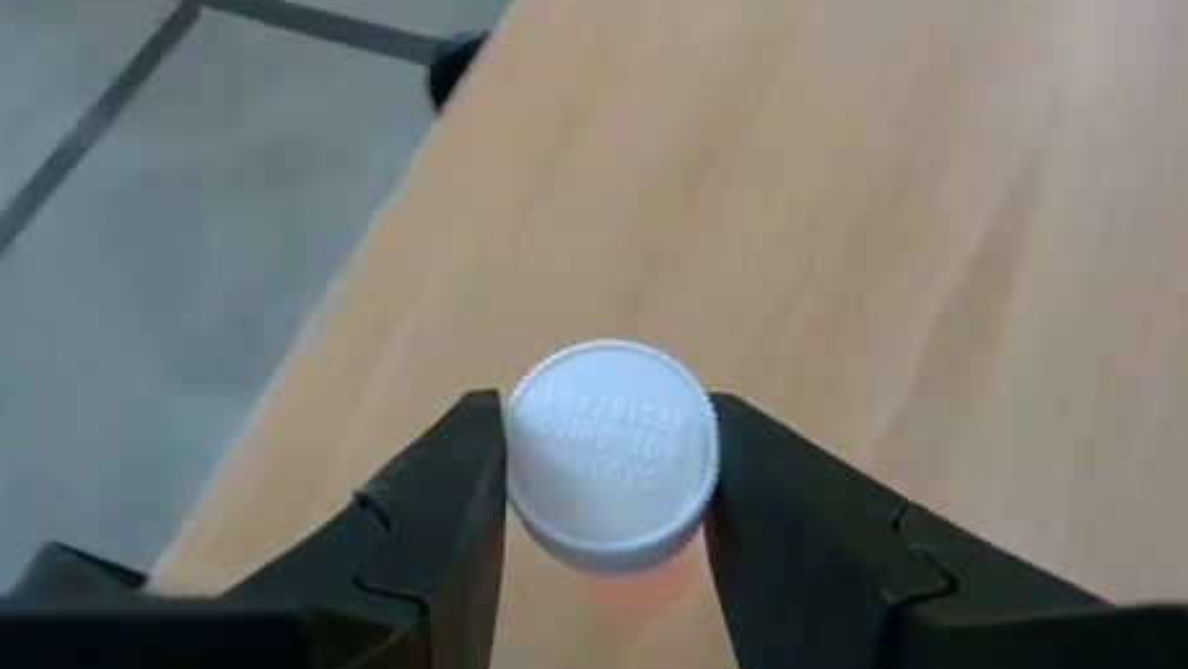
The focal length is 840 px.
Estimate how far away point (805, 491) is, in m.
0.08
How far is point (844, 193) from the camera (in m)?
0.19
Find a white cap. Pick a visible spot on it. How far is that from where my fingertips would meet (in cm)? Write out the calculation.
Where the fingertips would meet: pixel (617, 436), depth: about 11.0 cm
White cap: pixel (613, 423), depth: about 9.5 cm
Forward = object depth - fingertip depth = 9.5 - 11.0 = -1.5 cm
Right of the fingertips: about -0.2 cm
Down from the fingertips: about -0.4 cm
Straight-line distance = sqrt(forward^2 + right^2 + down^2) = sqrt((-1.5)^2 + (-0.2)^2 + (-0.4)^2) = 1.6 cm
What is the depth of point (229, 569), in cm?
17.2
